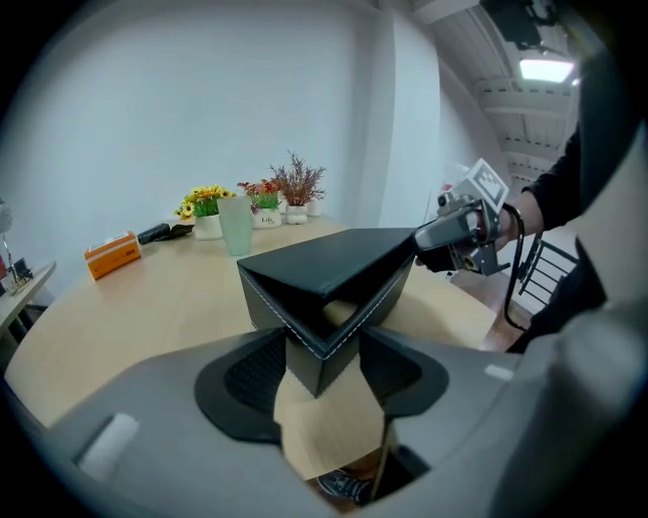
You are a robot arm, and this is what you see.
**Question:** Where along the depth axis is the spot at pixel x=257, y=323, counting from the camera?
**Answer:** Estimated at 12.9 centimeters.

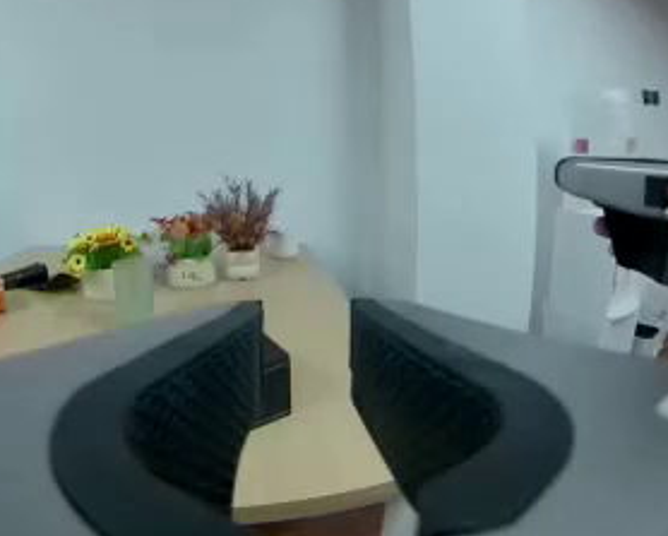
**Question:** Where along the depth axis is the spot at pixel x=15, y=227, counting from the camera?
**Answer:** Estimated at 105.8 centimeters.

